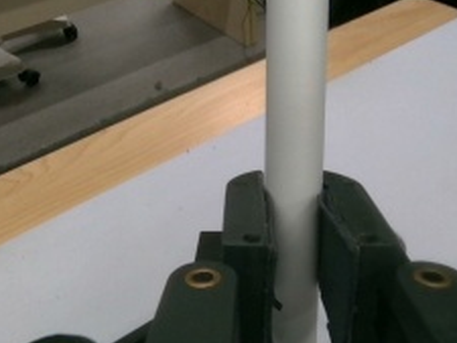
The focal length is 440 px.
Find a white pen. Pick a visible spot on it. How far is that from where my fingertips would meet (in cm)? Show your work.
Where the fingertips would meet: pixel (282, 214), depth: about 11.4 cm
White pen: pixel (295, 94), depth: about 9.0 cm
Forward = object depth - fingertip depth = 9.0 - 11.4 = -2.4 cm
Right of the fingertips: about 0.1 cm
Down from the fingertips: about -2.6 cm
Distance = sqrt(forward^2 + right^2 + down^2) = sqrt((-2.4)^2 + 0.1^2 + (-2.6)^2) = 3.5 cm
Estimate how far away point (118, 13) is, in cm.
202.5
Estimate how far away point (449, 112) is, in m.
0.36
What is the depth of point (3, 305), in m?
0.25
